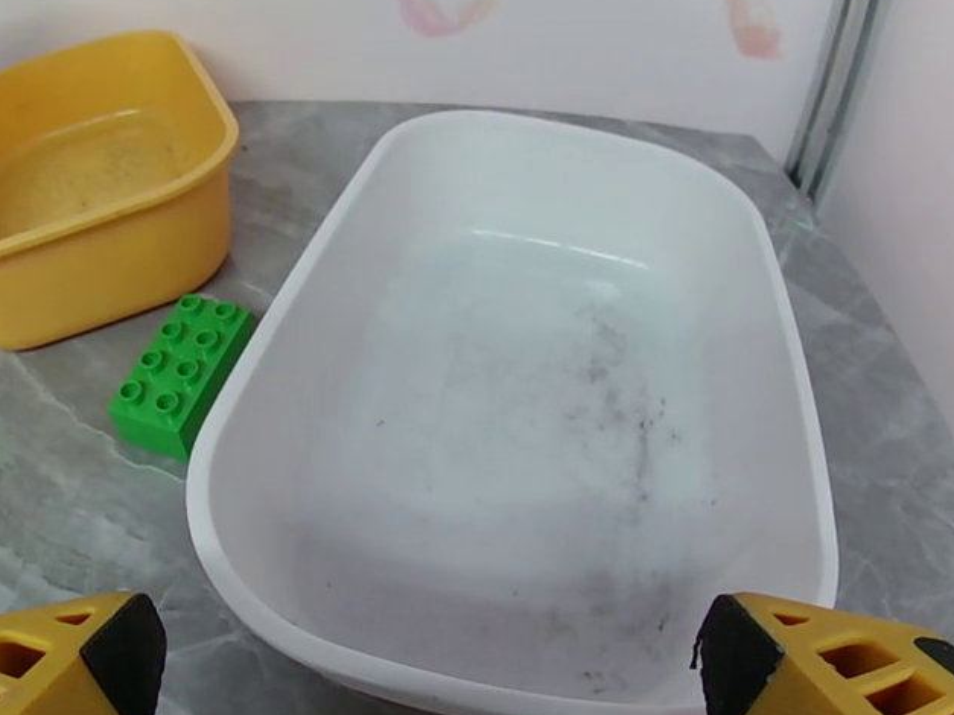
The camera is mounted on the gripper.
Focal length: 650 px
To get the green lego at (181, 371) more centred, should the arm rotate the camera a bit right?
no
If the white tray at (259, 388) swapped spots with whatever lies at the centre of the frame, would the centre item head left or right?
left
